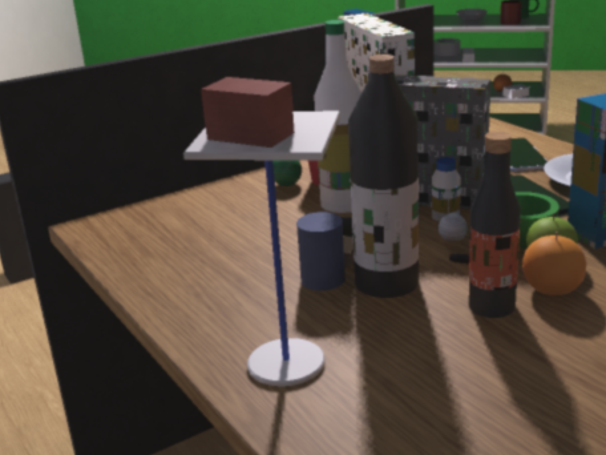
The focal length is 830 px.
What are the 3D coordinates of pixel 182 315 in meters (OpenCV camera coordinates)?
(-0.156, 0.115, 1.091)

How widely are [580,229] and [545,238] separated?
0.171 meters

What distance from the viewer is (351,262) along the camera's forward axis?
118.4cm

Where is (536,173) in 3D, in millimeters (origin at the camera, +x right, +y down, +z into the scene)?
(414, -96, 1452)

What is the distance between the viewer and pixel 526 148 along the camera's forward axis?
5.074 feet

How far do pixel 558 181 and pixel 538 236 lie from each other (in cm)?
28.1

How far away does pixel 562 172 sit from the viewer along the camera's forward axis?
1431 millimetres

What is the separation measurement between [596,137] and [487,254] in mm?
271

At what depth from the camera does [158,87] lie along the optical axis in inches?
60.89

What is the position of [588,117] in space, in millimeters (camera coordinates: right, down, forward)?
(396, -152, 1133)

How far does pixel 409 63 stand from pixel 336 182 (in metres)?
0.233

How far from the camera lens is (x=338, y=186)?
4.379ft

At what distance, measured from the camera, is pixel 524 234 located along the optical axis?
1.188 meters

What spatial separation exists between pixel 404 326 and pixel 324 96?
42.2 cm

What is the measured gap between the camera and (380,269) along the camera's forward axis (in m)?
1.079

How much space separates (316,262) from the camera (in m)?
1.108

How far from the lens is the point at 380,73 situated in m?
0.997
